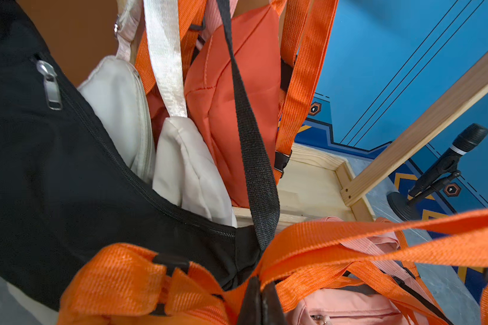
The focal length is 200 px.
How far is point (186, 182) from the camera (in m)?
0.204
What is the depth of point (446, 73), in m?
0.606
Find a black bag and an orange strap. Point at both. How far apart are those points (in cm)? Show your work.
Black bag: pixel (67, 203), depth ≈ 16.6 cm
Orange strap: pixel (308, 64), depth ≈ 26.6 cm
Offset across the image ≈ 27.5 cm
Depth offset = 26.6 − 16.6 = 10.0 cm
Total distance = √(offset across the image² + depth offset²) = √(27.5² + 10.0²) = 29.3 cm
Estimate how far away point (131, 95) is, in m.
0.210
